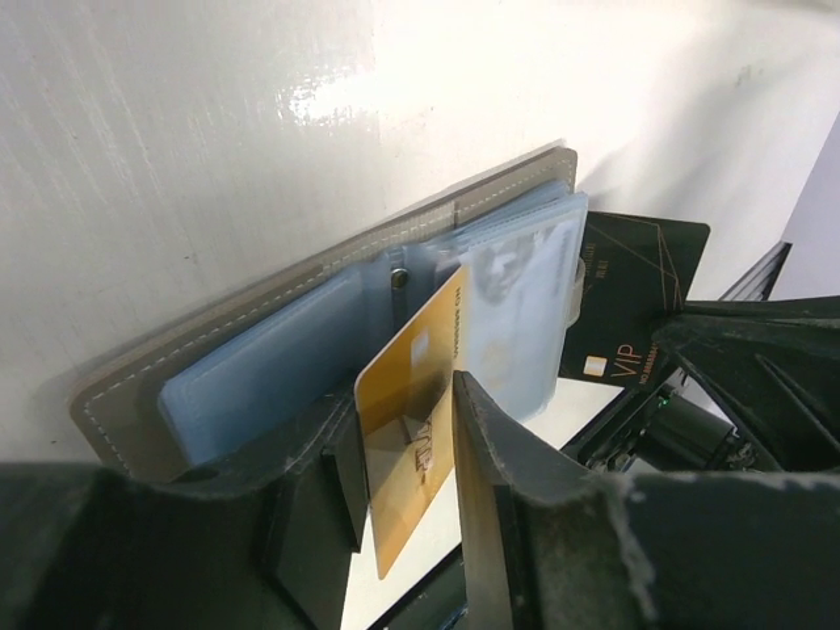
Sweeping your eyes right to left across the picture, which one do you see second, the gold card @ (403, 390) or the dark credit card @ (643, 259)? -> the gold card
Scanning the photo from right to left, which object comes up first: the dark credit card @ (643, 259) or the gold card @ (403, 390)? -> the dark credit card
